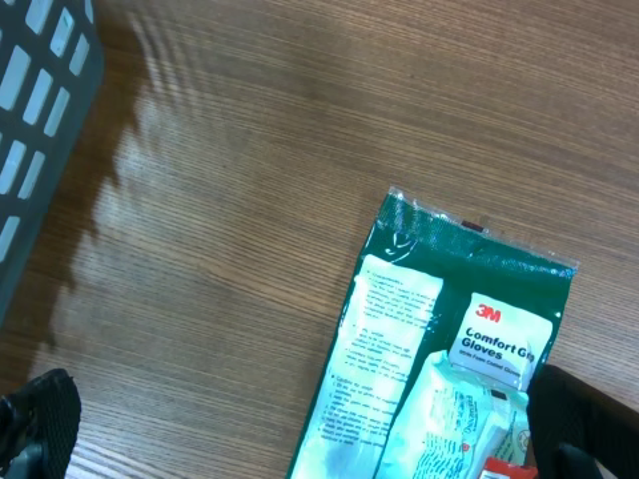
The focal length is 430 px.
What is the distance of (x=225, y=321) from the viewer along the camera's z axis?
27.8 cm

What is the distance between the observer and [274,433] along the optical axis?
0.275 meters

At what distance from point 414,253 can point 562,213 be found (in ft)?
0.362

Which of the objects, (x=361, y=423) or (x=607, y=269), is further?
(x=607, y=269)

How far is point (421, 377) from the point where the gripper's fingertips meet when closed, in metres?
0.179

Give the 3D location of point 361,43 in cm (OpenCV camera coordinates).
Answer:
(2.8, -13.5, 29.7)

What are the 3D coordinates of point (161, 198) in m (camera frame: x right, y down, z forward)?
(-0.104, -0.027, 0.280)

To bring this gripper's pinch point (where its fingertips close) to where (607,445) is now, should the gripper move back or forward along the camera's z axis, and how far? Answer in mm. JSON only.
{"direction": "back", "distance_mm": 23}

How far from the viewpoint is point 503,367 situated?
274mm

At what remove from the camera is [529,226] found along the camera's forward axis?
29.6 cm

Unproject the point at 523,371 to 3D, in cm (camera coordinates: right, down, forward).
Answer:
(12.9, 8.4, 27.6)

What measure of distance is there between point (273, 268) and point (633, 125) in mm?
269

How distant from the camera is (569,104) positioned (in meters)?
0.304

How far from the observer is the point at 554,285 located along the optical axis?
0.288 metres

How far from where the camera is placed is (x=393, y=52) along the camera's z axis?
298 millimetres

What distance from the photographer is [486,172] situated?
0.297 meters

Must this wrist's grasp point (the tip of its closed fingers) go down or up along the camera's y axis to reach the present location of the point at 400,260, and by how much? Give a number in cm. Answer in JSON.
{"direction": "up", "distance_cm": 2.1}

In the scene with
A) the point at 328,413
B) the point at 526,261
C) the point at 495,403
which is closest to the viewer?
the point at 495,403

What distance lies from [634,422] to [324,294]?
217mm

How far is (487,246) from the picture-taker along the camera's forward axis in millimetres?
285

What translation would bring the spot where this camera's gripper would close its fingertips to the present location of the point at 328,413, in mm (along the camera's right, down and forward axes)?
(9, 72, 167)

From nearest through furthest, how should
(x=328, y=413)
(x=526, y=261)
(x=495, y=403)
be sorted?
(x=495, y=403) → (x=328, y=413) → (x=526, y=261)

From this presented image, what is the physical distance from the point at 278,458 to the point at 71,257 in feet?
0.611

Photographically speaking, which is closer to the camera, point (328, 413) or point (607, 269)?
point (328, 413)

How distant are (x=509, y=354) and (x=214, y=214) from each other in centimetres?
20.8

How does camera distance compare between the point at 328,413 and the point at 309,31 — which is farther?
the point at 309,31

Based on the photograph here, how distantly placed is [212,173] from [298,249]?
7.6cm
